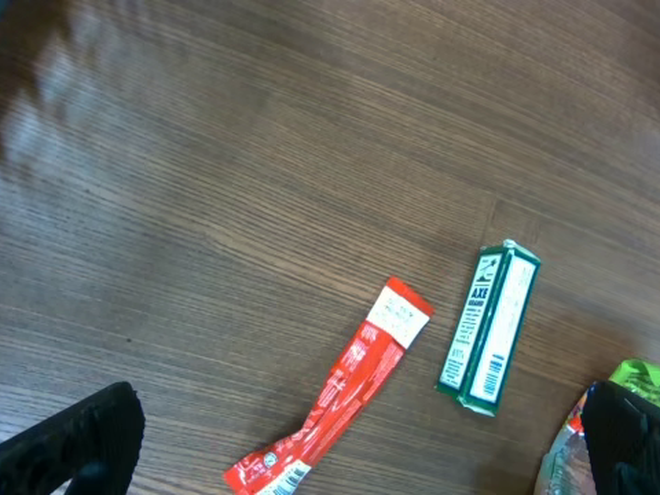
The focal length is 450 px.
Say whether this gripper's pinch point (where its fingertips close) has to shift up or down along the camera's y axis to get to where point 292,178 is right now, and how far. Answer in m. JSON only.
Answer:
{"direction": "up", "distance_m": 0.076}

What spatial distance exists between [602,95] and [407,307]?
0.230 metres

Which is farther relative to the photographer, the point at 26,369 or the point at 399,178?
the point at 399,178

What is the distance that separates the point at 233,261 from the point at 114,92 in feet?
0.377

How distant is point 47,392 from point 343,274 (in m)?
0.165

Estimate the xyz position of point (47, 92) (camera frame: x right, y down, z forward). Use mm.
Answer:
(-152, -83, 252)

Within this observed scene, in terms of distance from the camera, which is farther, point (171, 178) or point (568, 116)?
point (568, 116)

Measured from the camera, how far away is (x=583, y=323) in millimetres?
298

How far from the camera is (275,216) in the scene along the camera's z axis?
0.267 metres

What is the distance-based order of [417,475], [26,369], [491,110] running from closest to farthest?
[26,369], [417,475], [491,110]

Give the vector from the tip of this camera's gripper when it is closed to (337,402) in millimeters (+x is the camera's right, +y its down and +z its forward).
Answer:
(-2, 52, 152)

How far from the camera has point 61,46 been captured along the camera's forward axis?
0.256m

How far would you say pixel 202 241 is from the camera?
0.845 ft

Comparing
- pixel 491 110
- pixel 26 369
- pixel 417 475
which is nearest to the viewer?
pixel 26 369

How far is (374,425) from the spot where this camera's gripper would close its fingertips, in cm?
18.4

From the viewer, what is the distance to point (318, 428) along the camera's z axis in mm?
245

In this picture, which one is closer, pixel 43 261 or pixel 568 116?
pixel 43 261

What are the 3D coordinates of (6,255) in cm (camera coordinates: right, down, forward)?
(-16.4, 0.4, 23.9)

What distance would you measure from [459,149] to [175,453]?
0.250 meters

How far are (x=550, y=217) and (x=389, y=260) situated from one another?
124 mm

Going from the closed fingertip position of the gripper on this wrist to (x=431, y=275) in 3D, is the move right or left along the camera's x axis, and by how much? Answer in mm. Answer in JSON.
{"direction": "right", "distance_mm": 58}

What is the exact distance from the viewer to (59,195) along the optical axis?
247 millimetres

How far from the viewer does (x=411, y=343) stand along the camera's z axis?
27.3 cm

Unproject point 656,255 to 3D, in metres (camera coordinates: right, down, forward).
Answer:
(0.248, 0.006, 0.318)

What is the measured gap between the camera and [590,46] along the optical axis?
0.327 metres

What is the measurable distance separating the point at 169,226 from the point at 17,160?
0.271 ft

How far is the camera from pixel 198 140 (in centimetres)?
26.4
